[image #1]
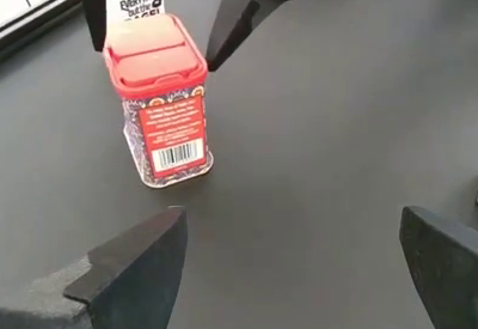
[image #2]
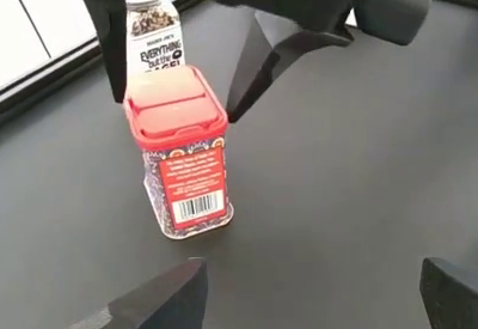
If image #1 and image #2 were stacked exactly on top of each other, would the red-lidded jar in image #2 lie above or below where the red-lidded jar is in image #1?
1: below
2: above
1: below
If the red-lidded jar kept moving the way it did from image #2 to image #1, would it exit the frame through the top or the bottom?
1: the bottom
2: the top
2: the top
